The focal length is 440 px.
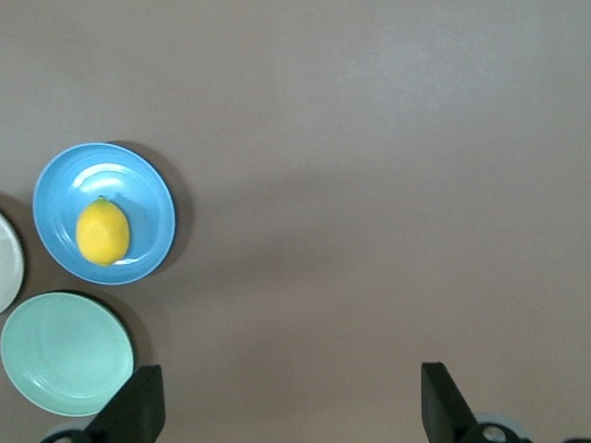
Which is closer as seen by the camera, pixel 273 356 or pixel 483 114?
pixel 483 114

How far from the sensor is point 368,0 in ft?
1.728

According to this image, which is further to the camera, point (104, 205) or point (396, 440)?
point (396, 440)

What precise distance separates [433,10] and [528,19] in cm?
11.5

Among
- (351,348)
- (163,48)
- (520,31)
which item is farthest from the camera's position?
(351,348)

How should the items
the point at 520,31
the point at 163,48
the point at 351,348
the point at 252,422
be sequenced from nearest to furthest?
the point at 520,31 → the point at 163,48 → the point at 351,348 → the point at 252,422

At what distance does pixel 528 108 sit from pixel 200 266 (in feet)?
1.587

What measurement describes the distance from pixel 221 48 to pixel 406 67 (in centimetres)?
23.7

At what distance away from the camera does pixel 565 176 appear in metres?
0.540

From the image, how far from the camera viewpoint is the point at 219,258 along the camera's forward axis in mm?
623

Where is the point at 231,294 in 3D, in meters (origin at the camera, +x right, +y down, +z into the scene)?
(-0.089, 0.103, 0.632)

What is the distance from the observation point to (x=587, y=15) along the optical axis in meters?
0.498

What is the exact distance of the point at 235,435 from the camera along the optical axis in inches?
26.72

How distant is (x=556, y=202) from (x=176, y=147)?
507 mm

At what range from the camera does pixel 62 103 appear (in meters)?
0.604

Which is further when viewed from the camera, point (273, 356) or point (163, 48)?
point (273, 356)

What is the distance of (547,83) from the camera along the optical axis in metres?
0.520

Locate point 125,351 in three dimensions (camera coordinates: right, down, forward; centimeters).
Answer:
(-24.6, 18.9, 65.6)

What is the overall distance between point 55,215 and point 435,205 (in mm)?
515

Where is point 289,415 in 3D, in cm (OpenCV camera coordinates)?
(-0.8, 28.9, 66.0)

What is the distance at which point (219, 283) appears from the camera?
2.070 ft

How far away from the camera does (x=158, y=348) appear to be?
664 mm

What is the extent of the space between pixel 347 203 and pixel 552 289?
0.991 feet
